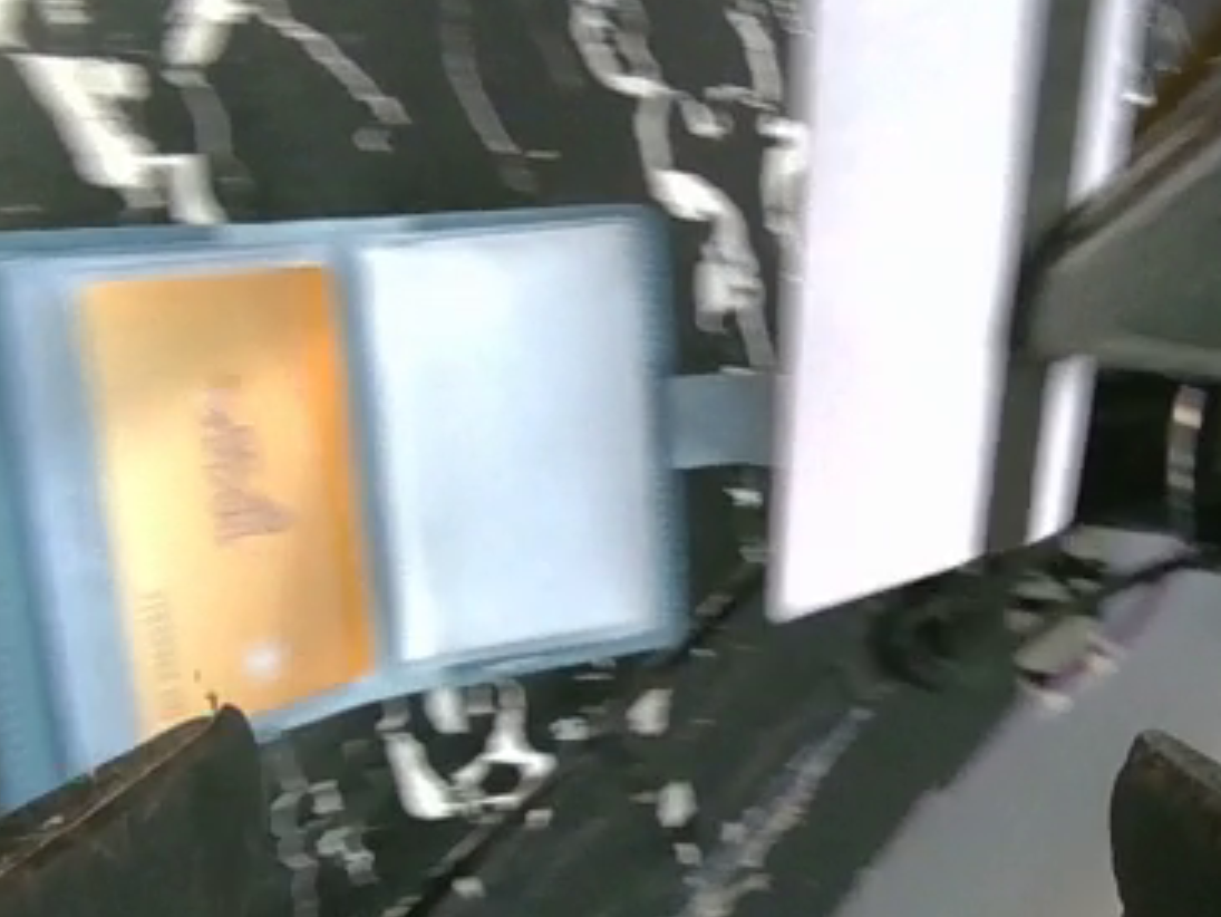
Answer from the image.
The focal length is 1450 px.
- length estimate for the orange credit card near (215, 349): 8.5 centimeters.
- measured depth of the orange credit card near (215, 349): 27.0 centimeters.
